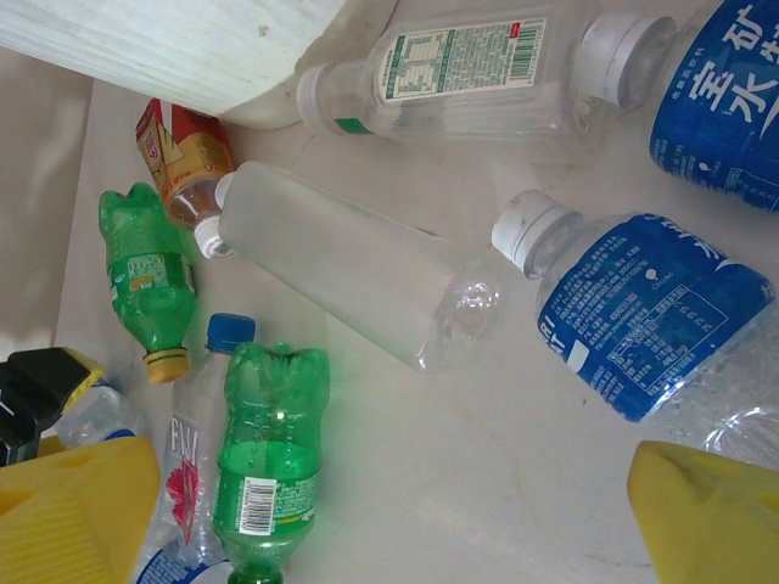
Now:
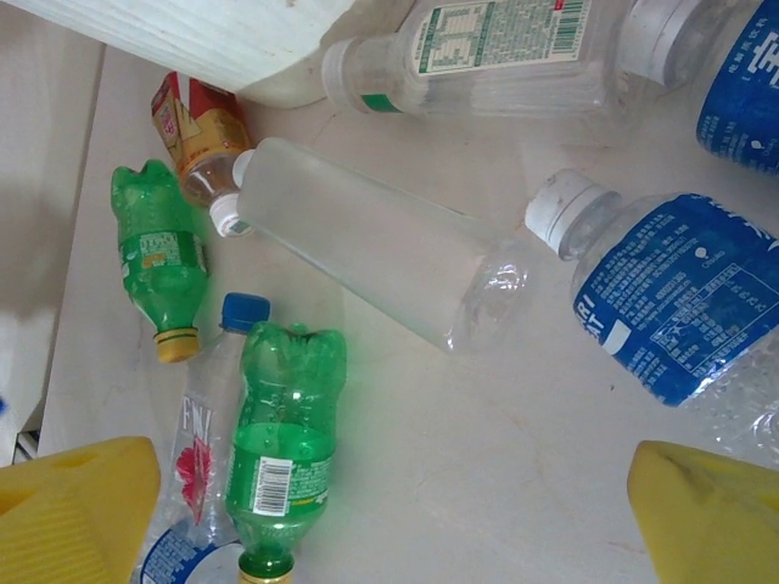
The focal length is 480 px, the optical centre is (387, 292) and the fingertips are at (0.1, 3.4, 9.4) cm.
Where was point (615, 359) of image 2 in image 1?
[579, 376]
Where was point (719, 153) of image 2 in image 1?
[673, 174]
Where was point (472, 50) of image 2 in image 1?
[435, 76]
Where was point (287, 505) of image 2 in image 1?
[273, 524]
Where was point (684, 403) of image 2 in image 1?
[644, 419]
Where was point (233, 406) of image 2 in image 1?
[219, 427]
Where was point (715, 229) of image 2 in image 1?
[665, 250]
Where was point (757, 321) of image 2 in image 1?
[704, 341]
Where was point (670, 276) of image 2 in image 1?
[622, 298]
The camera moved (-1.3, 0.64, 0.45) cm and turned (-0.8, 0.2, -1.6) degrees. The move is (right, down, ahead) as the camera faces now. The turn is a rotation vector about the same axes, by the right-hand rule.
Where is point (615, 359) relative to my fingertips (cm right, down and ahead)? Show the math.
Match in image 1: (579, 376)
Lens distortion: small
With the camera's turn undone = (579, 376) rotated by (0.8, -0.2, 1.6) degrees = (574, 374)
Shift in x = 574 - 615 = -41 px
Pixels from centre = 574 - 387 = 187 px
Depth = (focal length * move right - pixels from centre * move ahead) / shift = (480 * (-1.3) - 187 * 0.45) / (-41) = (-624 - 84.15) / (-41) = -708.15 / (-41) = 17.3 cm
Right of the camera = (x - centre x) * depth / focal length = (615 - 387) * 17.3 / 480 = 8.2 cm
Down from the camera = (y - centre y) * depth / focal length = (359 - 292) * 17.3 / 480 = 2.4 cm
From the fingertips = (right, down, depth) - fingertips = (8.2, 2.4, 17.3) - (0.1, 3.4, 9.4) = (8.1, -1.0, 7.9) cm
Between the fingers? no
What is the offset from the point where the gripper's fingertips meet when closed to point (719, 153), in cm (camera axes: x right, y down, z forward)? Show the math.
Match in image 1: (673, 174)
Lens distortion: small
With the camera's turn undone = (673, 174) rotated by (0.8, -0.2, 1.6) degrees = (675, 175)
Shift in x = 675 - 719 = -44 px
Pixels from centre = 675 - 387 = 288 px
Depth = (focal length * move right - pixels from centre * move ahead) / shift = (480 * (-1.3) - 288 * 0.45) / (-44) = (-624 - 129.6) / (-44) = -753.6 / (-44) = 17.1 cm
Right of the camera: about 12.0 cm
Down from the camera: about -5.0 cm
From the fingertips = (right, down, depth) - fingertips = (12.0, -5.0, 17.1) - (0.1, 3.4, 9.4) = (11.9, -8.4, 7.7) cm
Between the fingers? no
